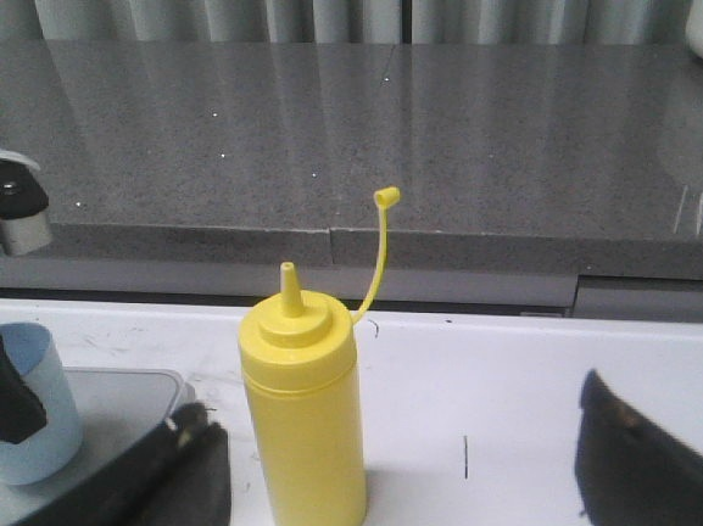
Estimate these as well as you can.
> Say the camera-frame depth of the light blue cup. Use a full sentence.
The camera is separated from the light blue cup by 374 millimetres.
